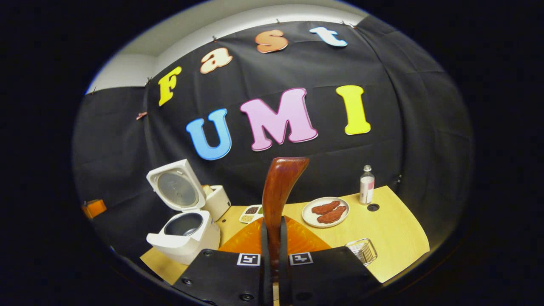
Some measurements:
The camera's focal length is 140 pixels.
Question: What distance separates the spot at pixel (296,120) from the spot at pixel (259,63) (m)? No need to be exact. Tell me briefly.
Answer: Best guess: 0.45m.

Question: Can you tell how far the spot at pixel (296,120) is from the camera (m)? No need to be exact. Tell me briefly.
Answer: 0.66m from the camera.

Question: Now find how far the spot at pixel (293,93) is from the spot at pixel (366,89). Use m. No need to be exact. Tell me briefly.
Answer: Roughly 0.44m.

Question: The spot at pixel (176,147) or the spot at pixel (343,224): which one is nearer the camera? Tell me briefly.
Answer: The spot at pixel (343,224).

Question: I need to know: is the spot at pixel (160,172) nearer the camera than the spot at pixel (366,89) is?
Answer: Yes.

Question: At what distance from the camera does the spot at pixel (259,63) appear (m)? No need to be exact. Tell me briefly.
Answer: Depth: 0.61m.

